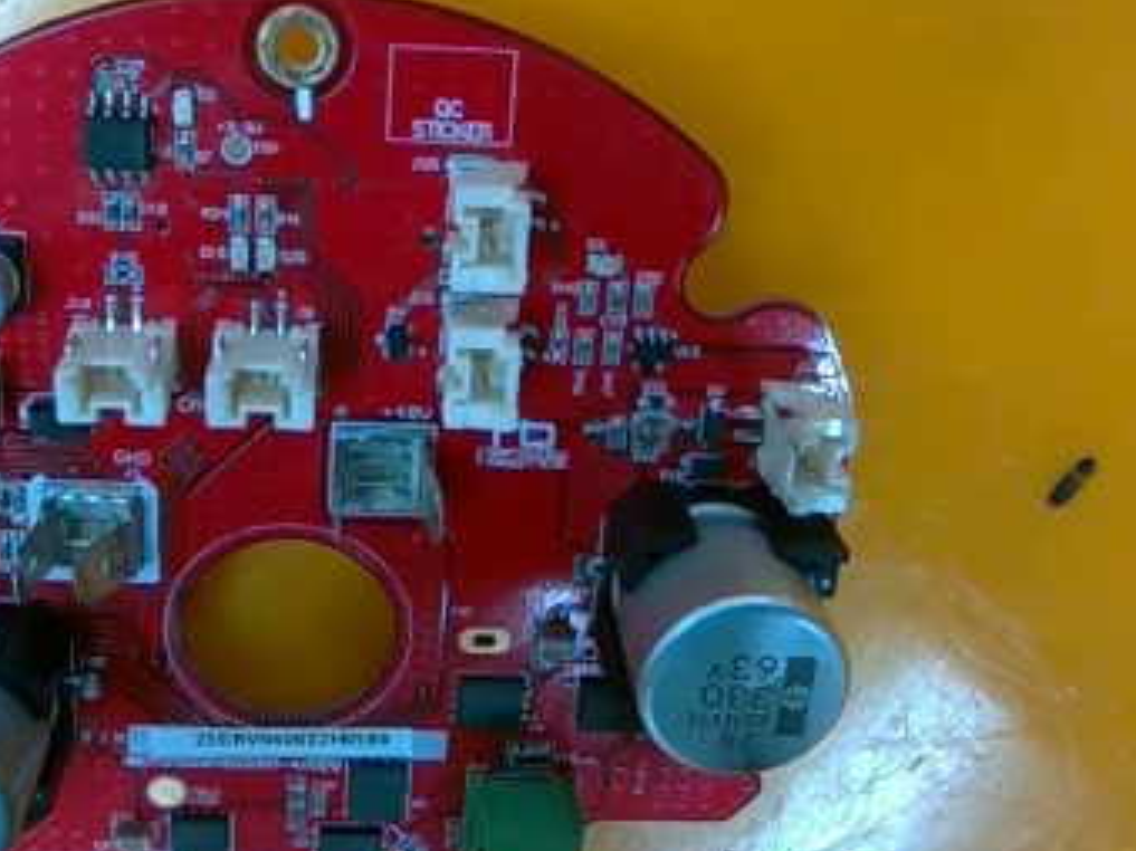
In reality, the silver cylinder at pixel [725, 651] is 16 mm wide.
